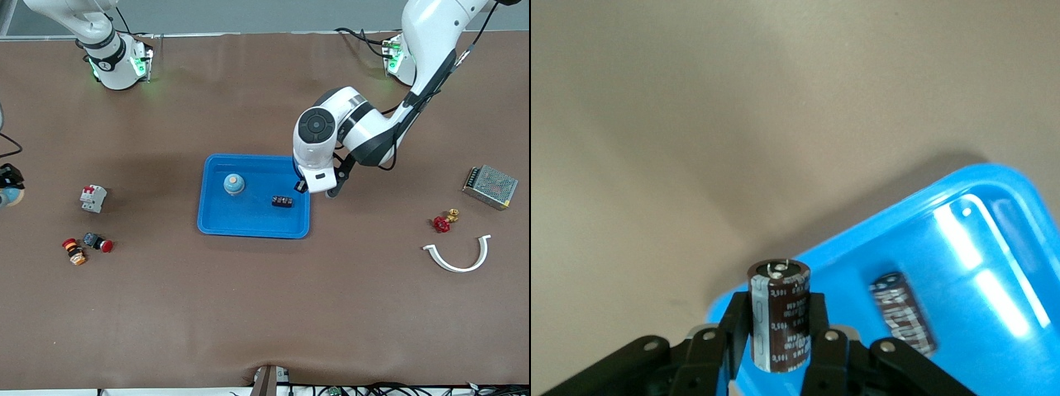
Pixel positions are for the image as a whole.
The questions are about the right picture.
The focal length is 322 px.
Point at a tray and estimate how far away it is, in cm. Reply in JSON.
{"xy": [961, 330], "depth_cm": 25.5}
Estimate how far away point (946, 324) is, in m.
0.256
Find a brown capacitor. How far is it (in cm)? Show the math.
Pixel: (779, 317)
Endpoints: (779, 259), (779, 372)
Size in pixels = 372 - 259 = 113 px
Real size ≈ 5.2 cm
Distance from the camera = focal length × real size / size in pixels = 322 × 5.2 / 113 = 14.8 cm
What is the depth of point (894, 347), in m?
0.108
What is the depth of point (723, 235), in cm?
27.5
